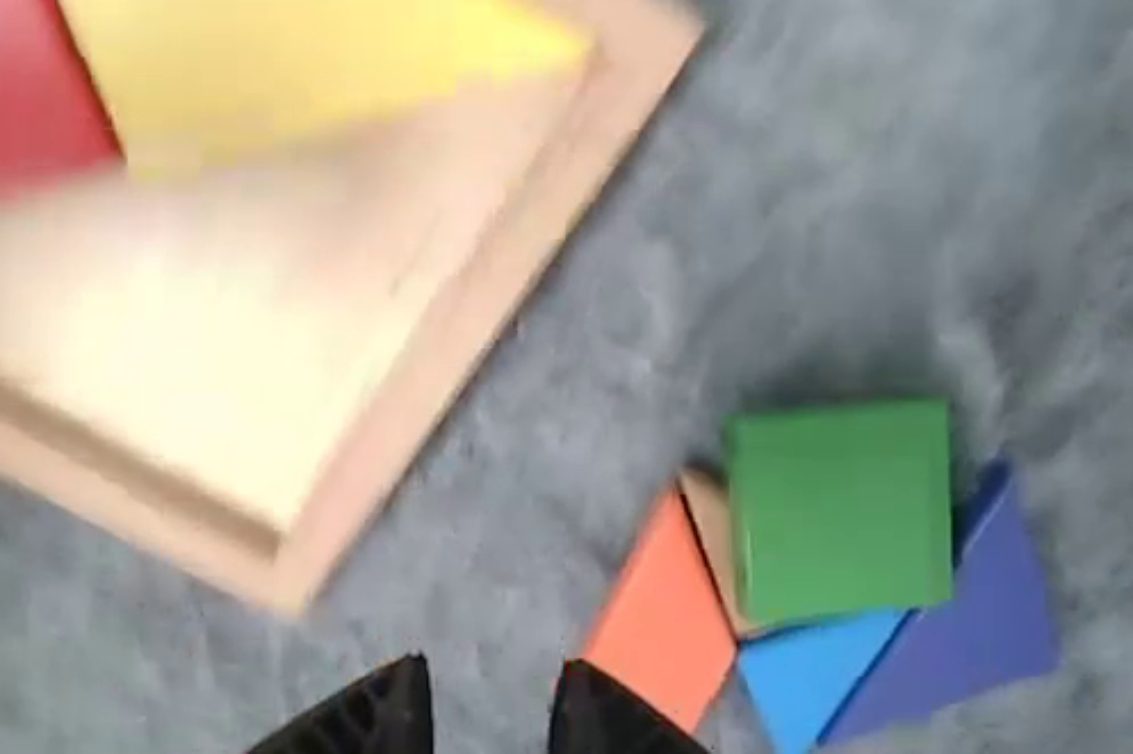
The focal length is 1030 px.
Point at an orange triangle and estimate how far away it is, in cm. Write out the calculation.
Pixel: (662, 634)
Edge pixels: (620, 579), (730, 634)
Size in the image = sqrt((730 - 620)**2 + (634 - 579)**2) = 123 px
True size ~ 2.3 cm
Distance = focal length * true size / size in the image = 1030 * 2.3 / 123 = 19.3 cm
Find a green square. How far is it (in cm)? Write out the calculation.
Pixel: (840, 486)
Edge pixels: (735, 522), (948, 502)
Size in the image = sqrt((948 - 735)**2 + (522 - 502)**2) = 214 px
True size ~ 3.6 cm
Distance = focal length * true size / size in the image = 1030 * 3.6 / 214 = 17.3 cm
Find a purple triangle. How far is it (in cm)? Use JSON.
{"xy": [985, 638], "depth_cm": 18.8}
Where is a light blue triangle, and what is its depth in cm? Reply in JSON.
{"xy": [799, 673], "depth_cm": 19.4}
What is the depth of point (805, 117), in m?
0.155
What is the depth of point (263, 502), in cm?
18.8
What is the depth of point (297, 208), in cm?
16.2
